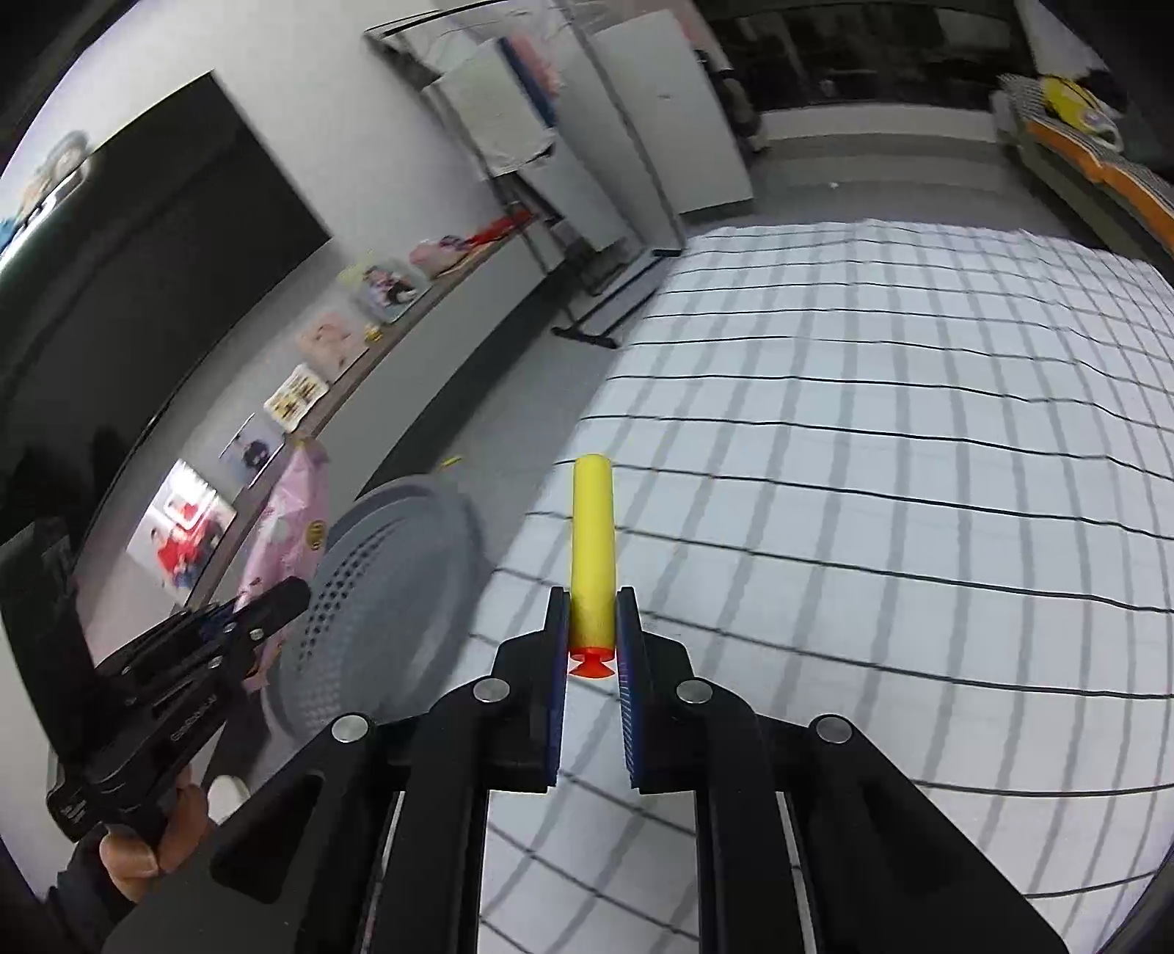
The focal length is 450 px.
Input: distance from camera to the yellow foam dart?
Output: roughly 13.3 cm
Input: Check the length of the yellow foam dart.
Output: roughly 7.1 cm
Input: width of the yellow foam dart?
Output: roughly 1.3 cm
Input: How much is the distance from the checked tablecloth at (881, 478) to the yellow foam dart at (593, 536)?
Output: roughly 18.2 cm
